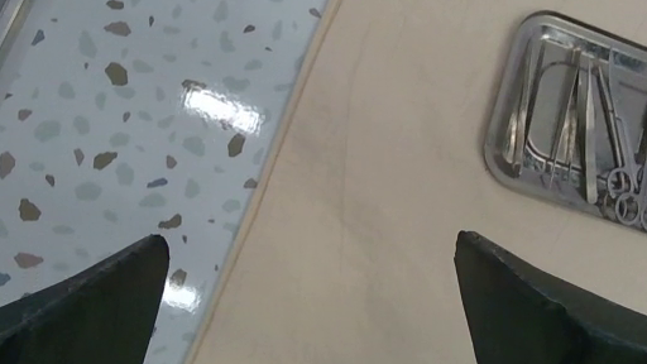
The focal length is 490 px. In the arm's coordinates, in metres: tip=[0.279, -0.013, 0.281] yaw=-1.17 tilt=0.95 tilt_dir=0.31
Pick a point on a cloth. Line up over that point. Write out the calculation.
Cloth: at (335, 351)
Where the gripper would land: (286, 222)
Offset right in the picture ≈ 0.042 m
Offset up in the picture ≈ -0.107 m
Picture right, in the arm's axes = (cos(yaw), sin(yaw)) = (cos(-1.17), sin(-1.17)) = (0.390, -0.921)
Picture up, in the arm's axes = (-sin(yaw), cos(yaw)) = (0.921, 0.390)
Move = offset right × picture right + offset up × picture up = 0.042 × (0.390, -0.921) + (-0.107) × (0.921, 0.390) = (-0.082, -0.080) m
Goal = tip + move = (0.279, -0.013) + (-0.082, -0.080) = (0.197, -0.093) m
Length of the move = √((-0.082)² + (-0.080)²) = 0.115 m
Lined up before moving (within 0.02 m)? 0.115 ≥ 0.02, so no
